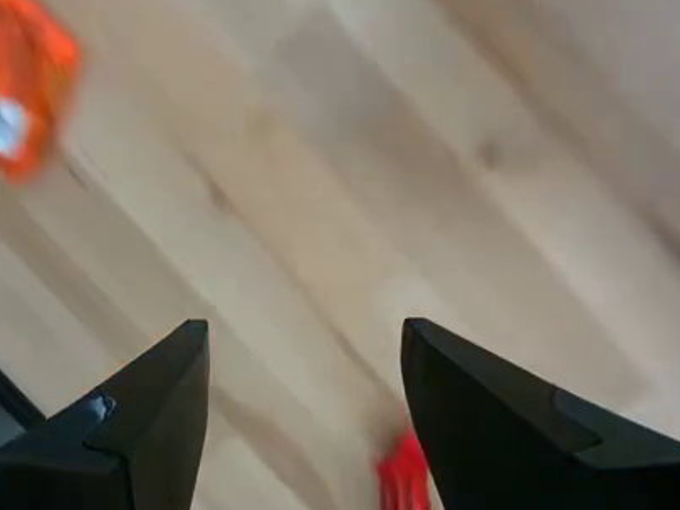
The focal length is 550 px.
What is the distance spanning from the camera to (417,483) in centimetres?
27.2

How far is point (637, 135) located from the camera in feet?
0.721

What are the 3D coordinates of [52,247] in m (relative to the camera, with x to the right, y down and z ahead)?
(-0.153, -0.004, 0.273)

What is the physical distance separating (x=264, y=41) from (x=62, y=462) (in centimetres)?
20.7

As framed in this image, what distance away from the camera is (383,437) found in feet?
0.920

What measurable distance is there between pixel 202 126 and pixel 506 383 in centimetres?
19.8

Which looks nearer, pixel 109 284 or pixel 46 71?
pixel 46 71

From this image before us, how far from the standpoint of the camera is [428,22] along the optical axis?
8.51 inches

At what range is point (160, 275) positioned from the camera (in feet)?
0.884

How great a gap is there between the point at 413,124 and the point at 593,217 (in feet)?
0.263

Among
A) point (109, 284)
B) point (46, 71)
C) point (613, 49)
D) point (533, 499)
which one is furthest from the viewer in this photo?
point (109, 284)

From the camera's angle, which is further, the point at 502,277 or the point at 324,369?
the point at 324,369

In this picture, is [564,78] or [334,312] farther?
[334,312]

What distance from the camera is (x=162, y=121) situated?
0.243m

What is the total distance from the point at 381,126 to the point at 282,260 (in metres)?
0.076

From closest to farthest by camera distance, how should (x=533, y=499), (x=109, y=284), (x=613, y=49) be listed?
(x=533, y=499)
(x=613, y=49)
(x=109, y=284)

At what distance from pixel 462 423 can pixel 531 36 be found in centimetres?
17.5

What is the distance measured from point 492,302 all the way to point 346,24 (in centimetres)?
13.3

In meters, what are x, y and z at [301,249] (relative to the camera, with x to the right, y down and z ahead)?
(-0.019, -0.003, 0.254)

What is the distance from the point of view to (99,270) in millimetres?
274

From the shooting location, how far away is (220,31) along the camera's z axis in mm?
227

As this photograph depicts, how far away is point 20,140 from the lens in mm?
242

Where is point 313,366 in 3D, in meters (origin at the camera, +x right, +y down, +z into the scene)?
(-0.014, 0.056, 0.274)
